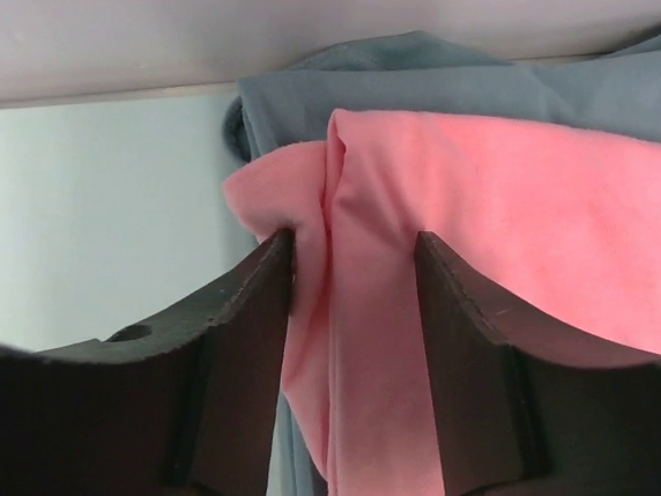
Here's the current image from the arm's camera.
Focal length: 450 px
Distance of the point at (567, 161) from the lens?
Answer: It's 159 mm away.
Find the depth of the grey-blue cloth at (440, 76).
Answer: It's about 182 mm away.
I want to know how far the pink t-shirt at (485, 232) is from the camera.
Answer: Estimated at 149 mm.
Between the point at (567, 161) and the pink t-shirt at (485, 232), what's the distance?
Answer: The distance is about 45 mm.
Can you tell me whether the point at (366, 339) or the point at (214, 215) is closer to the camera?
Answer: That would be the point at (366, 339).
